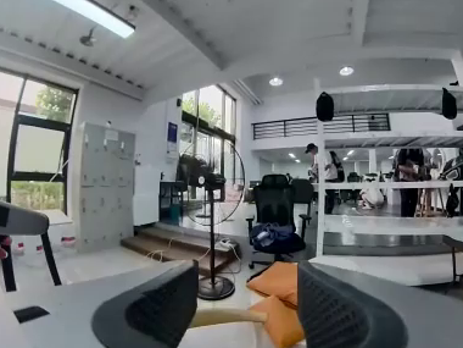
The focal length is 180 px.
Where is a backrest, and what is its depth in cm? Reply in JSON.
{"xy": [273, 199], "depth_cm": 226.8}
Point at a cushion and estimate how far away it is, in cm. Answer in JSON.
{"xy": [284, 330], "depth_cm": 77.8}
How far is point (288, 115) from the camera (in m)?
6.888
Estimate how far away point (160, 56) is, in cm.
251.6
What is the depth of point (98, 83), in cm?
266.1
